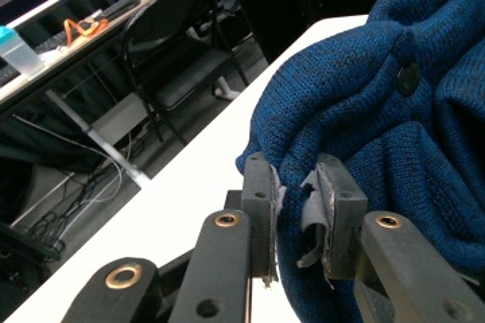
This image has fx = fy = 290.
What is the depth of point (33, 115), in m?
1.569
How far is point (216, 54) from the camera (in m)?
1.313
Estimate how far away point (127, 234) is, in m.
0.381
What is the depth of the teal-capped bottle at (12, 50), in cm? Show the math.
Real size ≈ 8.4 cm
Endpoints: (5, 60), (22, 39)
Size in the image = √((22 − 5)² + (60 − 39)²) = 27 px
Depth = focal length × real size / size in the image = 290 × 8.4 / 27 = 90.2 cm
